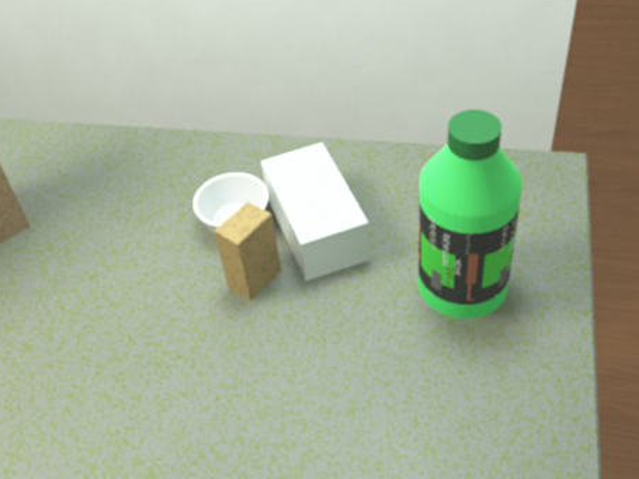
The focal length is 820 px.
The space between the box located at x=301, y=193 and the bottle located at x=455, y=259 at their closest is 0.037 meters.
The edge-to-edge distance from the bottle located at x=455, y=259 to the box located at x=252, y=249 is 0.098 meters.
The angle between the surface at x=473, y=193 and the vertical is 32 deg.
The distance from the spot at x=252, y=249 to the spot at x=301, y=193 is 0.065 meters.
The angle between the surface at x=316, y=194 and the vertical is 90 deg.
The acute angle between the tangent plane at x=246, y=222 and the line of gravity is 89 deg.
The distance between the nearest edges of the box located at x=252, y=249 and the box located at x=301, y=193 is 0.013 meters.
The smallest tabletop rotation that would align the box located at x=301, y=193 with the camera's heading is 15 deg.
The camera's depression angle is 48 deg.
